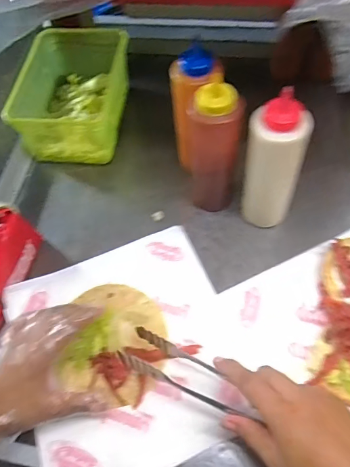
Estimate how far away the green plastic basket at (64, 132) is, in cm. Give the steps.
Edge pixels: (65, 28), (65, 163)
Physical size ~ 22.1 cm
Size in pixels = 163 - 28 = 135 px
Focal length ~ 410 px
Depth = focal length * physical size / size in pixels = 410 * 22.1 / 135 = 67.1 cm
